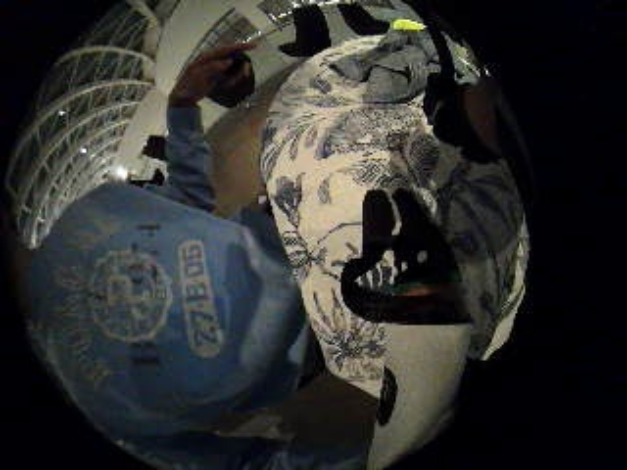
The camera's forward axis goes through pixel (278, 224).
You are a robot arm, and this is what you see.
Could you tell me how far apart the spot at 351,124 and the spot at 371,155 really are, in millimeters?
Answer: They're about 54 mm apart.
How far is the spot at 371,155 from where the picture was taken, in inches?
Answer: Roughly 4.7 in from the viewpoint.
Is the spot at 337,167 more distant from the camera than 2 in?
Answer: yes
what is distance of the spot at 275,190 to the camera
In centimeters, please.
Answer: 17.5 cm or so.
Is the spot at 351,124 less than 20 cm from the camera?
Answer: yes
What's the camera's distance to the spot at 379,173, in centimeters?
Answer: 10.9 cm, roughly.
